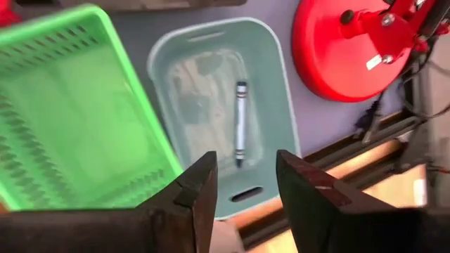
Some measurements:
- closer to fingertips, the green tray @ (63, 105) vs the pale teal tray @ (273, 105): the pale teal tray
